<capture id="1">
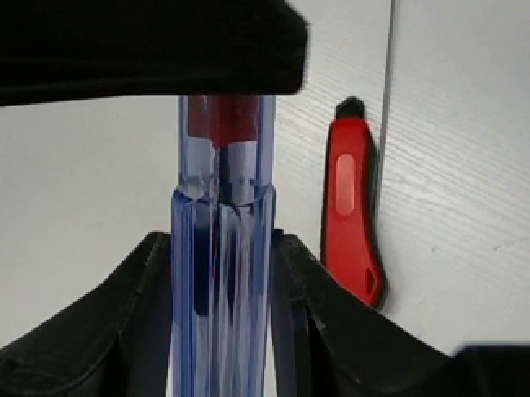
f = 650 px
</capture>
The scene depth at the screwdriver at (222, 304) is 13.6 centimetres.
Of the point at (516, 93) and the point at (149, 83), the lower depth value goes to the point at (149, 83).
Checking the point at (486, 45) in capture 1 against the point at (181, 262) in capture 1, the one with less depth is the point at (181, 262) in capture 1.
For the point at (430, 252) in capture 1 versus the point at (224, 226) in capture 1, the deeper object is the point at (430, 252) in capture 1.
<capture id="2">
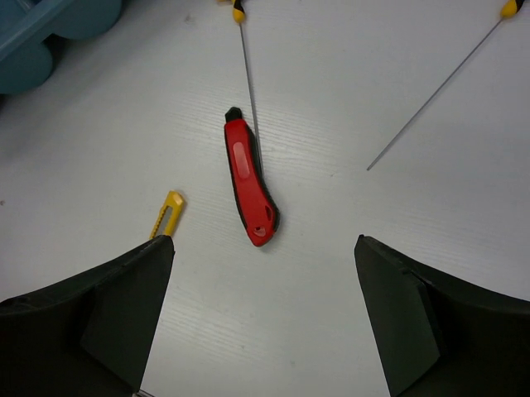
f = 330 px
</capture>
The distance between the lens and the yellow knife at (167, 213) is 37.3 centimetres.
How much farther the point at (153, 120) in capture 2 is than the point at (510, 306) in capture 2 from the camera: 33.4 centimetres.
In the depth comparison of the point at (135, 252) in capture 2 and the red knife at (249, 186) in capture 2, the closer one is the point at (135, 252) in capture 2.
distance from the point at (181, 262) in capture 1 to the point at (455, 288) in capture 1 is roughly 29.1 centimetres
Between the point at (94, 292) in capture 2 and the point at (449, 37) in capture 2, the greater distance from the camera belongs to the point at (449, 37) in capture 2.
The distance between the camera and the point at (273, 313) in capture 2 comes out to 33.4 centimetres.
